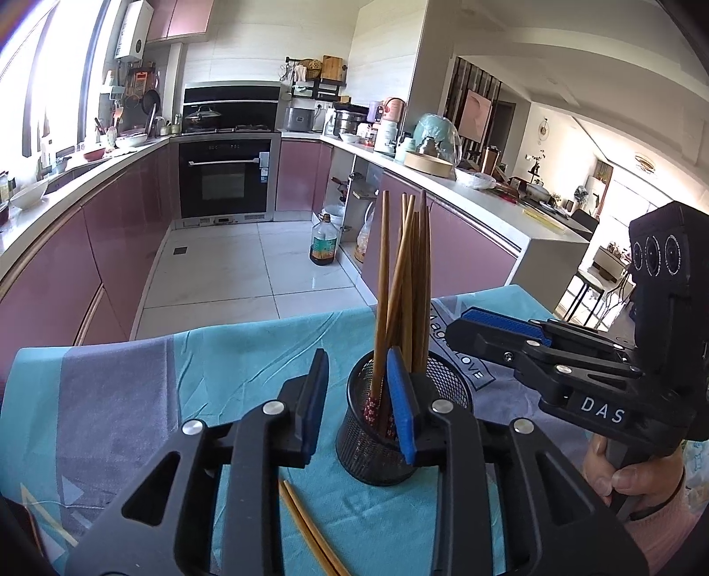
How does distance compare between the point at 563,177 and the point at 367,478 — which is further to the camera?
the point at 563,177

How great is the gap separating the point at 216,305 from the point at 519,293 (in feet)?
4.415

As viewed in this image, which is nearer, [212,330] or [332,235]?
[212,330]

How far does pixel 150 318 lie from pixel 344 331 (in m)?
1.321

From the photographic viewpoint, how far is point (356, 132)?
1.698 meters

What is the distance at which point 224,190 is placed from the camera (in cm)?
187.8

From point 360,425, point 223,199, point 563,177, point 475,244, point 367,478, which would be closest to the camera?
point 360,425

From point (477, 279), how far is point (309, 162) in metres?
1.747

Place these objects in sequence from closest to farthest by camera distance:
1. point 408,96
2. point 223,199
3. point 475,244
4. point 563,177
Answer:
point 475,244 < point 408,96 < point 223,199 < point 563,177

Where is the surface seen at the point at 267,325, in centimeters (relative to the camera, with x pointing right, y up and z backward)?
(-10.2, -4.7, -30.1)

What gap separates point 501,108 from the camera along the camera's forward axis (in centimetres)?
295.2

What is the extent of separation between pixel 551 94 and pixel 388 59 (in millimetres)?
3027

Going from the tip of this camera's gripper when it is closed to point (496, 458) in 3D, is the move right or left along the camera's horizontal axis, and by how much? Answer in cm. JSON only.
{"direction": "right", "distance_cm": 4.1}

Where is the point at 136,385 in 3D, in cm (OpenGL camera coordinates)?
(-21.8, -9.9, -19.1)

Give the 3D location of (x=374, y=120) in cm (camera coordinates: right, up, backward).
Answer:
(12.7, 109.2, -157.0)

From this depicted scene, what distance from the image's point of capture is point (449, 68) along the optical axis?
1.271 meters

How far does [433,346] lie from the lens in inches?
12.83

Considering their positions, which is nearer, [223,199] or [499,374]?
[499,374]

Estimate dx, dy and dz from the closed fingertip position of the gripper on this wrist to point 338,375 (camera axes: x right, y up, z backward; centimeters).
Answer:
(-1.7, -5.9, -13.9)

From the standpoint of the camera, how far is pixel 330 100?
2.153m

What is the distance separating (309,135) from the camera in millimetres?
1881

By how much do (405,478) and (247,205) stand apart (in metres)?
2.231

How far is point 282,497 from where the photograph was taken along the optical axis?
0.516 ft

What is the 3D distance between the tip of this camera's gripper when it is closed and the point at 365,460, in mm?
90

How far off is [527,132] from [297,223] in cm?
391.1

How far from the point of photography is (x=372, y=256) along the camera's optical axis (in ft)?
4.591

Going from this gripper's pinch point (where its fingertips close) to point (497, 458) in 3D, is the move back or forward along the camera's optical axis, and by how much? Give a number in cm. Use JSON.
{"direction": "back", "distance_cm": 7.2}
